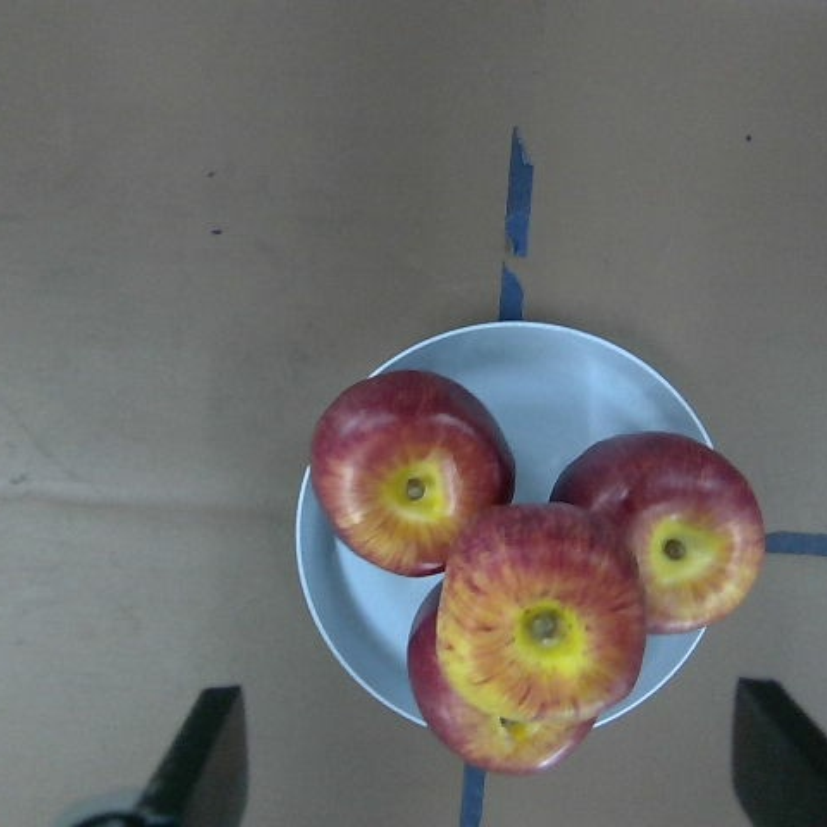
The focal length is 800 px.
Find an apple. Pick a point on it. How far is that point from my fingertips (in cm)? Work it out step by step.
Where the fingertips would meet: at (486, 707), depth: about 16.0 cm
Apple: at (681, 503), depth: about 28.3 cm
Ahead = object depth - fingertip depth = 28.3 - 16.0 = 12.3 cm
Right of the fingertips: about 7.8 cm
Down from the fingertips: about -2.6 cm
Distance = sqrt(ahead^2 + right^2 + down^2) = sqrt(12.3^2 + 7.8^2 + (-2.6)^2) = 14.8 cm
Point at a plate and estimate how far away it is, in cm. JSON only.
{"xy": [562, 388], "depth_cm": 34.2}
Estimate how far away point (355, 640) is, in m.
0.347
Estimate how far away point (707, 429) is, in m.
0.349
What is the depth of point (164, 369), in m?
0.345
